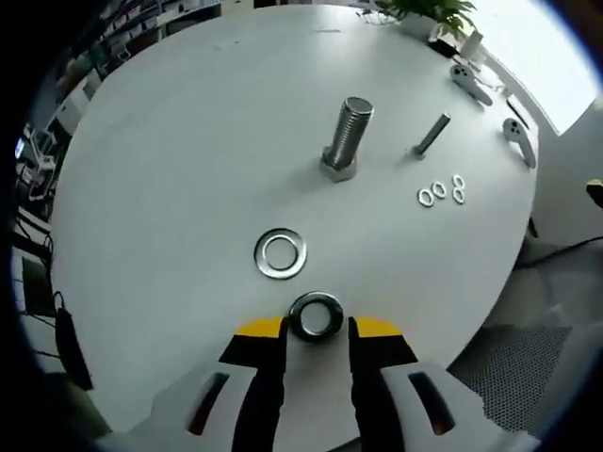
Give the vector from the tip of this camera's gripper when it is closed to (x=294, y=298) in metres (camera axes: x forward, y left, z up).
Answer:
(0.006, 0.011, 0.004)

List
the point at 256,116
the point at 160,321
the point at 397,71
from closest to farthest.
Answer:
the point at 160,321, the point at 256,116, the point at 397,71

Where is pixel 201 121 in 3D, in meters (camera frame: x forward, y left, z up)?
(0.169, 0.124, 0.118)

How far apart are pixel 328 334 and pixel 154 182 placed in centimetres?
20.5

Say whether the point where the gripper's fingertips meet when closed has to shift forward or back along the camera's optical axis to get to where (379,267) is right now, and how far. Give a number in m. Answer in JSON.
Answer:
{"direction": "forward", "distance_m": 0.019}

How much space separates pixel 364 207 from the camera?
0.513 feet

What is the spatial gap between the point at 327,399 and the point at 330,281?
0.095 metres

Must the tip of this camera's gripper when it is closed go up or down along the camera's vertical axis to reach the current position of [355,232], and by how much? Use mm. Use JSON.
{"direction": "up", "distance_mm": 49}

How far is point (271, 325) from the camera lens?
3.61 inches

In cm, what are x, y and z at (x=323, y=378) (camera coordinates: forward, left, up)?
(11.5, -0.6, -10.6)

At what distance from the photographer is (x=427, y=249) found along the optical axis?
0.498ft

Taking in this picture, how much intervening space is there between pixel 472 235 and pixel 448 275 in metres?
0.060

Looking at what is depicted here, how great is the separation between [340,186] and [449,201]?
0.389 ft

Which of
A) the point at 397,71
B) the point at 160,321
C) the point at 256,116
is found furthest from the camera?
the point at 397,71

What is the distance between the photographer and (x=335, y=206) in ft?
0.504

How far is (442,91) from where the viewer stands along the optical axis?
255mm

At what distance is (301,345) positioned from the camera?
0.398ft

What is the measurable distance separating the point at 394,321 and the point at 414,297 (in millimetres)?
26

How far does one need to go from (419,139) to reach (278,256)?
199 millimetres

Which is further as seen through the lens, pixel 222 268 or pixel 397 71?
pixel 397 71

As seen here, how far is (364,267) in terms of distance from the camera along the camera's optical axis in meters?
0.142

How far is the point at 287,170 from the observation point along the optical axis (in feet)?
0.521

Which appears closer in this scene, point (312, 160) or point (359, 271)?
point (359, 271)

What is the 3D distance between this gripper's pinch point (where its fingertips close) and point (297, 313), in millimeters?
11

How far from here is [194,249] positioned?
0.433 ft

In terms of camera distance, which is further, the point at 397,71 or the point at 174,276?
the point at 397,71

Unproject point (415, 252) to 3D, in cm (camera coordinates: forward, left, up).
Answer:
(15.0, -8.3, -1.9)
